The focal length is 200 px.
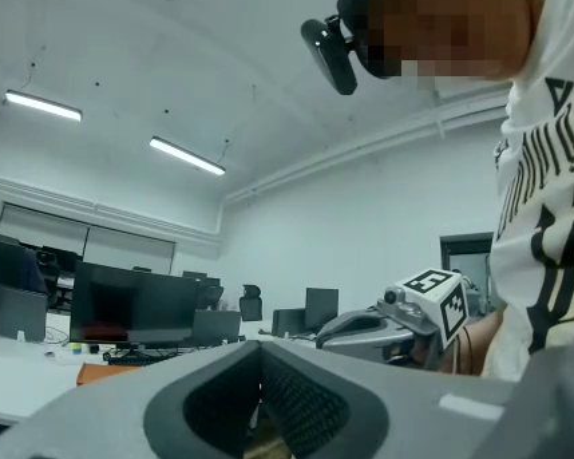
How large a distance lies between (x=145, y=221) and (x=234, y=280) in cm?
207.9

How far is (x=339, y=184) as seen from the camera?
9.546ft

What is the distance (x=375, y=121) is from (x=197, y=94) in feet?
7.95

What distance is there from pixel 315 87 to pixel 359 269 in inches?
90.03

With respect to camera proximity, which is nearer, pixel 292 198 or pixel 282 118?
pixel 282 118

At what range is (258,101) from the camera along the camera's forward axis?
2459 millimetres

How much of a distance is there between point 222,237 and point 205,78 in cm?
324.7

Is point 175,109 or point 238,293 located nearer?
point 175,109

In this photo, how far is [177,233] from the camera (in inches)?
141.83

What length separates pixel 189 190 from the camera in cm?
404.2

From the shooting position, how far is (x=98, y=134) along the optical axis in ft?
8.17

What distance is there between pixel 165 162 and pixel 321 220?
3177 mm

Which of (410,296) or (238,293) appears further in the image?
(238,293)

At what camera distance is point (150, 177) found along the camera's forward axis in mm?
3403

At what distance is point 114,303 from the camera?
2.226 ft

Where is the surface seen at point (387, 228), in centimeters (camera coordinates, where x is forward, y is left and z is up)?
(234.0, -119.8, 2.6)

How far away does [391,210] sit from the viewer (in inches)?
92.53

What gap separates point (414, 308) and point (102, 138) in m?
4.51

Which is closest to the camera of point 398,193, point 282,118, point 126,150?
point 398,193

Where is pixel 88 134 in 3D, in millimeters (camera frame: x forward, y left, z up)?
(2425, 3414, 1793)

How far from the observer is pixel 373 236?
7.934ft

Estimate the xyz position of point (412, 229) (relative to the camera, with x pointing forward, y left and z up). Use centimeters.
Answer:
(214.3, -141.7, 1.5)

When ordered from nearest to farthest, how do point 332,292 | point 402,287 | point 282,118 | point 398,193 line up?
point 402,287
point 332,292
point 398,193
point 282,118
